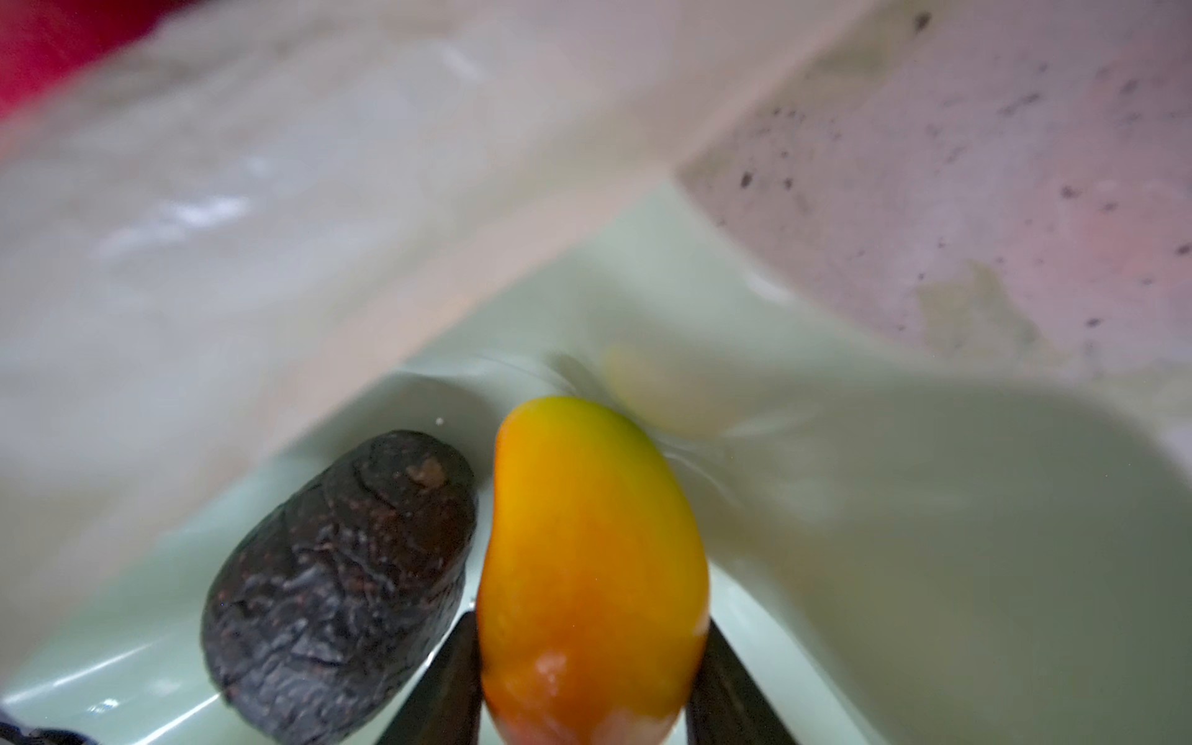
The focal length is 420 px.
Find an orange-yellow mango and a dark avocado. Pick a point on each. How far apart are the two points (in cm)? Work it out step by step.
Orange-yellow mango: at (593, 567), depth: about 7.5 cm
Dark avocado: at (342, 581), depth: about 8.7 cm
Difference across the image: about 5.3 cm
Depth difference = 8.7 - 7.5 = 1.2 cm
Straight-line distance = sqrt(difference across the image^2 + depth difference^2) = sqrt(5.3^2 + 1.2^2) = 5.4 cm
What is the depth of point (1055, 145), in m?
0.07
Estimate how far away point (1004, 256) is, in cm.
7.6
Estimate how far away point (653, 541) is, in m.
0.08
